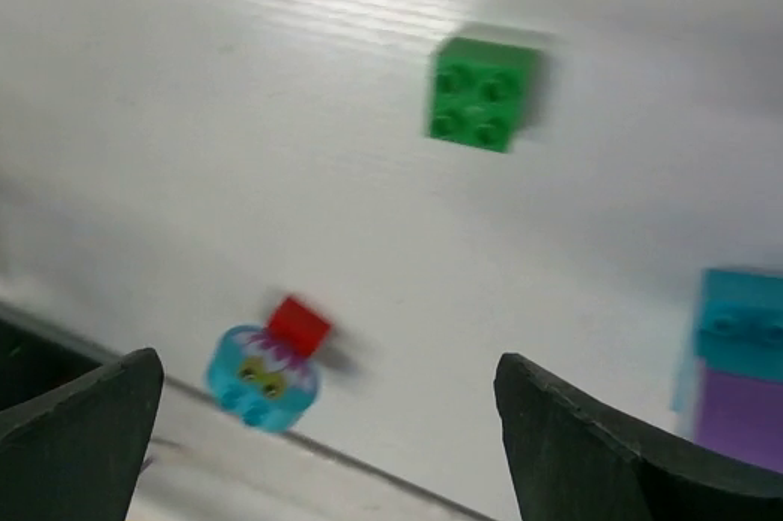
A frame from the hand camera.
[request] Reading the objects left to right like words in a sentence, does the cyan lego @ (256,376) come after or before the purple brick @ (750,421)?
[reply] before
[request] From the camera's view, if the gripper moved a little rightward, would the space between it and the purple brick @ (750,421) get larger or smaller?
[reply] smaller
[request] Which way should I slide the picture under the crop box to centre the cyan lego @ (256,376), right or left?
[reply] right
